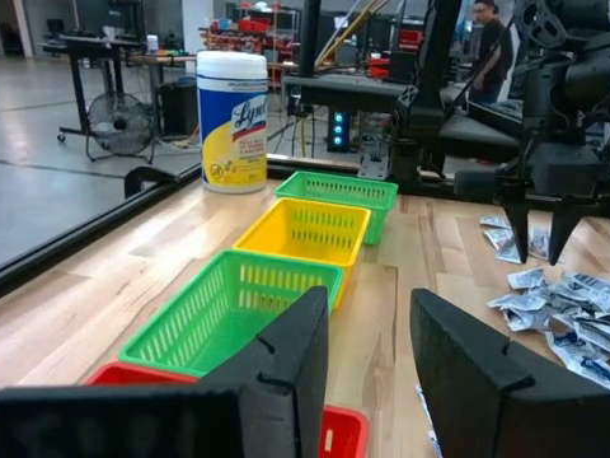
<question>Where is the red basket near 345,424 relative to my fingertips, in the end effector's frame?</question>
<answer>0.5 cm to the left, 11.2 cm down and 7.1 cm forward</answer>
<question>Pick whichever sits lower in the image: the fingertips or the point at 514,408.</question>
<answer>the point at 514,408</answer>
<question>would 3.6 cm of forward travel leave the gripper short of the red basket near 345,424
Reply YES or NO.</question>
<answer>YES</answer>
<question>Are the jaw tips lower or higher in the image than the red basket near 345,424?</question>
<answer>higher</answer>
